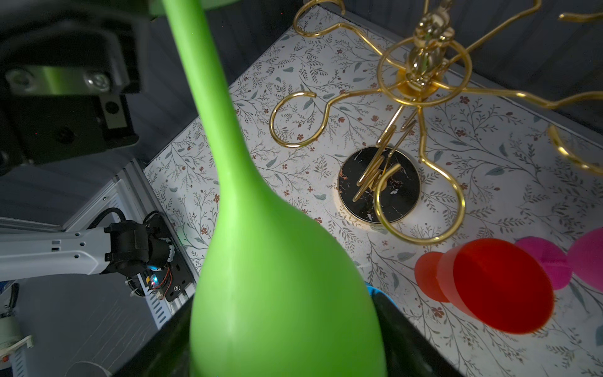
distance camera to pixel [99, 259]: 344 mm
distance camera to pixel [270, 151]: 527 mm
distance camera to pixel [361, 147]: 471 mm
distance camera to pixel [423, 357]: 52 mm
